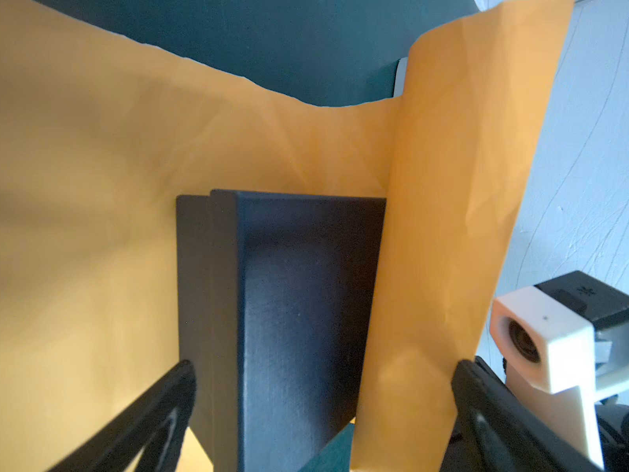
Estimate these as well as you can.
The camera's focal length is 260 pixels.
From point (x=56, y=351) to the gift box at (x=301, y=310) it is 11.3 cm.
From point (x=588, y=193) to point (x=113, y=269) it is 73.2 cm.
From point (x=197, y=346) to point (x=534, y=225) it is 68.2 cm.
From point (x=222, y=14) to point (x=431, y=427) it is 23.0 cm.
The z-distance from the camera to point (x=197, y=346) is 13.0 cm.
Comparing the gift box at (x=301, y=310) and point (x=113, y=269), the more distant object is point (x=113, y=269).
